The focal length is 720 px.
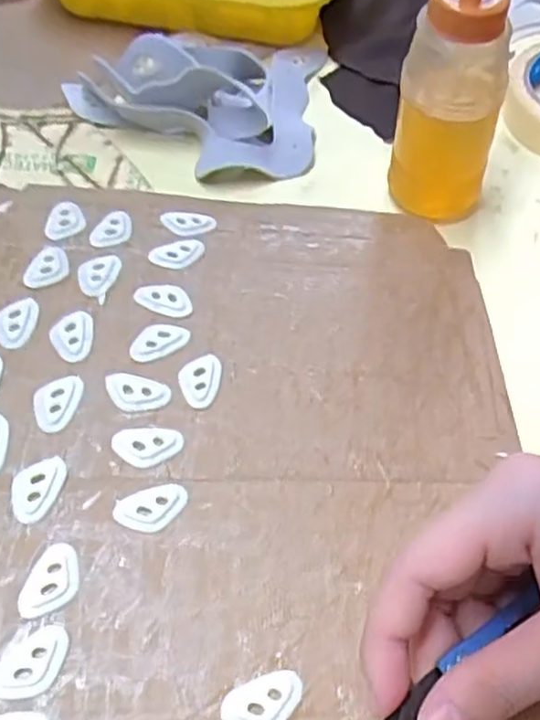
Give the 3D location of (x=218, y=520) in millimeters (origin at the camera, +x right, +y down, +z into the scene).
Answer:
(-18, 59, 266)

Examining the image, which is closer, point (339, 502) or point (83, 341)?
point (339, 502)

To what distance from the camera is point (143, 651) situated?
9.32 inches

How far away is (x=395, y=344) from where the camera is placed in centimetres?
32.5

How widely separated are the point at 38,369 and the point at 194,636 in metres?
0.126

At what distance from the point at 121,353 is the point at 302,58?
250 millimetres

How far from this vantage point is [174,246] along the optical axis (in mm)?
345

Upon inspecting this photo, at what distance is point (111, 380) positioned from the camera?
0.299 m

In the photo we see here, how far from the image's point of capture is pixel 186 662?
0.235 m

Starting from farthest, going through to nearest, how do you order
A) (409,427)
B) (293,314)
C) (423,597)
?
(293,314), (409,427), (423,597)

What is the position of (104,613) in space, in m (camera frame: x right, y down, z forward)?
(-0.054, 0.084, 0.244)

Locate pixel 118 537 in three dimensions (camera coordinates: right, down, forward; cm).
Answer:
(-5.3, 6.3, 26.0)

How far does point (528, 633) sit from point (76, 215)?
27.1 cm

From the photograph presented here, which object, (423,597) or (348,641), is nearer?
(423,597)

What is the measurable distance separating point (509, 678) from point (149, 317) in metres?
0.205

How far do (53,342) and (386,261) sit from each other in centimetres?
15.9

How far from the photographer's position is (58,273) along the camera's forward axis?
1.084 ft

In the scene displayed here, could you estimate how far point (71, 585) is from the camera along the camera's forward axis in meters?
0.248

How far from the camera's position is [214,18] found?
463mm

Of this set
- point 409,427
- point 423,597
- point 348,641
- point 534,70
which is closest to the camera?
point 423,597

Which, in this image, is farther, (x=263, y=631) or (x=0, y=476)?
(x=0, y=476)

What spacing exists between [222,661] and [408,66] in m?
0.262

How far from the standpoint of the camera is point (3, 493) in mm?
267
